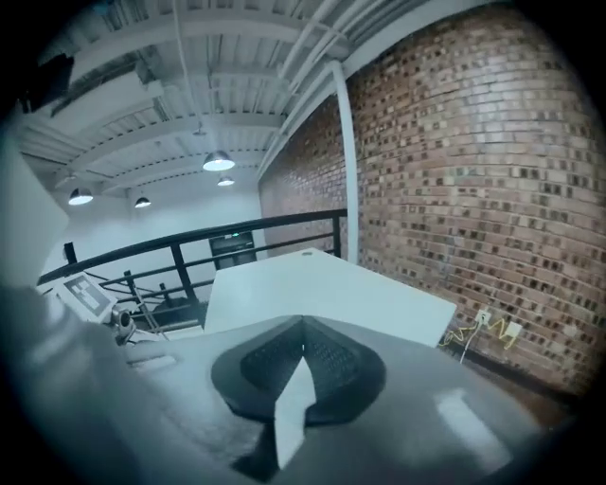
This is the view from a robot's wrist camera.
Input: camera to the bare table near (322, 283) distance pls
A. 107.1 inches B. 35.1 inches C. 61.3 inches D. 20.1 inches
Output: D
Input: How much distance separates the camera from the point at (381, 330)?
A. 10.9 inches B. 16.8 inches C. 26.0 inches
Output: A
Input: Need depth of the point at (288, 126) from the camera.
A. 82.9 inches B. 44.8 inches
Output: A
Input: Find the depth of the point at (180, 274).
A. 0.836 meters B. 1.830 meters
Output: A
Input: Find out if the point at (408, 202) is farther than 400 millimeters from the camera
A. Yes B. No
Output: A
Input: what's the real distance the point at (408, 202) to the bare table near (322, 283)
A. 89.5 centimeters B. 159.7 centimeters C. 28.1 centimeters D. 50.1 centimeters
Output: A
